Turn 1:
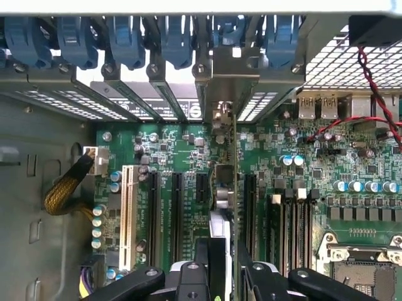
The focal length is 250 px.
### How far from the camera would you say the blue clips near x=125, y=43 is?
9.5cm

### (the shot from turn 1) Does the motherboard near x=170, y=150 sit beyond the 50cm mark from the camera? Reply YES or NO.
NO

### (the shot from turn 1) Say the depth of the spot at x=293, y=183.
20.9cm

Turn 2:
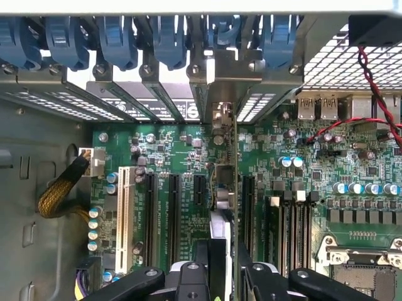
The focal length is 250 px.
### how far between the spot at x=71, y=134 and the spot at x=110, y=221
8.1cm

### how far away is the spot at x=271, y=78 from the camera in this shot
10.3cm

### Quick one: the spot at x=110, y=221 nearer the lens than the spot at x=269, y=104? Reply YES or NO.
NO

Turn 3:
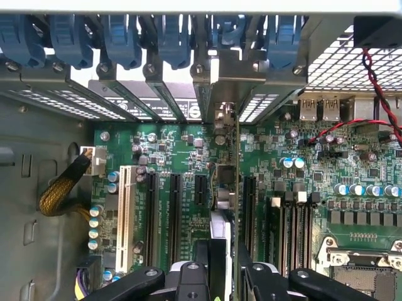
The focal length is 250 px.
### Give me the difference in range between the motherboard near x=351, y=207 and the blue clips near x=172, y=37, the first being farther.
11.4cm

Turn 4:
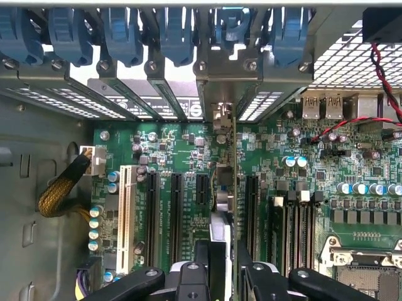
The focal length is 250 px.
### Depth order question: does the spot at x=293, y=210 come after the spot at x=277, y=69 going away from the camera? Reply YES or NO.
YES

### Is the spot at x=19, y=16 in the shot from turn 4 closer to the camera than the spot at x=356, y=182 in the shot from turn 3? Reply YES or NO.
YES

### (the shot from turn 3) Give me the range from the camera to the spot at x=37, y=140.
15.9cm

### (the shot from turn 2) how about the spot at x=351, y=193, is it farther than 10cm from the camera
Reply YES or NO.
YES

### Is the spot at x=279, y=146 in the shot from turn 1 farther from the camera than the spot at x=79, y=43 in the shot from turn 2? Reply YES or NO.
YES

